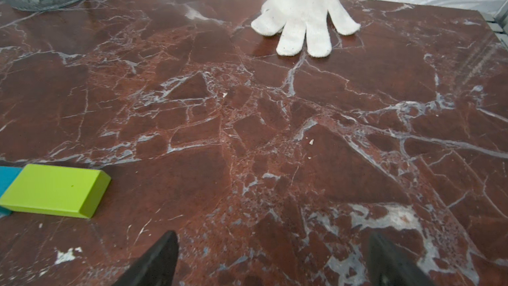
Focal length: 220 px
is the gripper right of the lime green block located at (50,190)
yes
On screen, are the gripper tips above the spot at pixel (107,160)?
no
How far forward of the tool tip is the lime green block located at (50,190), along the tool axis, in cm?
5.8
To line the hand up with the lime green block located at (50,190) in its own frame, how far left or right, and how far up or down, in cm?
16.4 left, then 3.3 down
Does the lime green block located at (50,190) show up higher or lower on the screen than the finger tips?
higher
